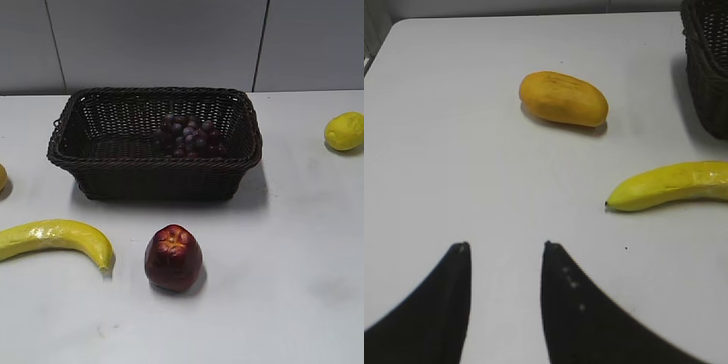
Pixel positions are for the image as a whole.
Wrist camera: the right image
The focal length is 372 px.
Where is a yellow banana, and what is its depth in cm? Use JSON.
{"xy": [675, 185], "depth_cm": 35.1}
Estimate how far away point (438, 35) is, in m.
0.590
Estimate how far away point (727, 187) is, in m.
0.351
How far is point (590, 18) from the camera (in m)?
0.587
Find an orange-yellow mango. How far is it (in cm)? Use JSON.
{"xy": [564, 99], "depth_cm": 41.4}
